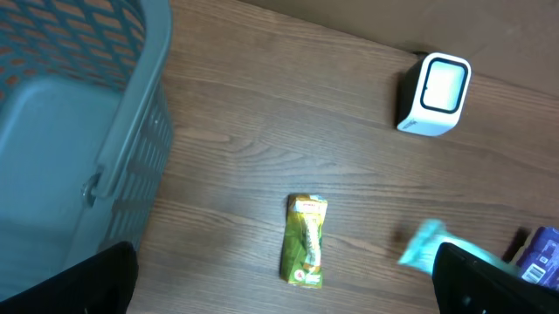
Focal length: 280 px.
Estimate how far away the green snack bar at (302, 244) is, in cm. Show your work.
Physical size ≈ 13.1 cm
Edges: (300, 285), (306, 194)
Size in the image = √((306 − 300)² + (285 − 194)²) = 91 px
Distance = focal length × physical size / size in the image = 280 × 13.1 / 91 = 40.3 cm
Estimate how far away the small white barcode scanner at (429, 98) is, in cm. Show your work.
Physical size ≈ 13.8 cm
Edges: (421, 134), (441, 53)
Size in the image = √((441 − 421)² + (134 − 53)²) = 83 px
Distance = focal length × physical size / size in the image = 280 × 13.8 / 83 = 46.6 cm
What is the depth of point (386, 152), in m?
0.512
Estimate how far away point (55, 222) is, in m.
0.398
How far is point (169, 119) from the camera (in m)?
0.365
